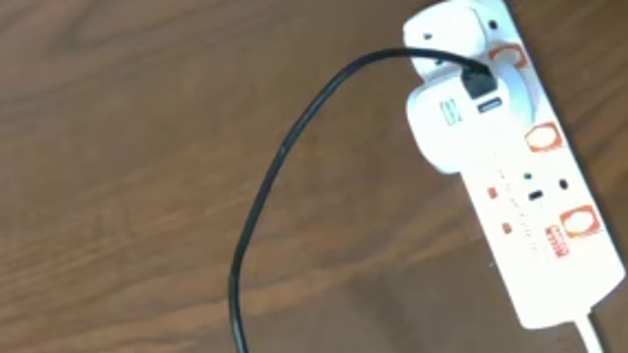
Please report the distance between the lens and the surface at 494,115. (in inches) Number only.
15.0
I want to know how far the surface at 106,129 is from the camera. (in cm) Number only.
53.2
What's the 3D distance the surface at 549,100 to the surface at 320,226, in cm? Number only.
16.6
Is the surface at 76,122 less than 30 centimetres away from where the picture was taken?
no
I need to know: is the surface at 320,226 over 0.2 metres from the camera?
yes
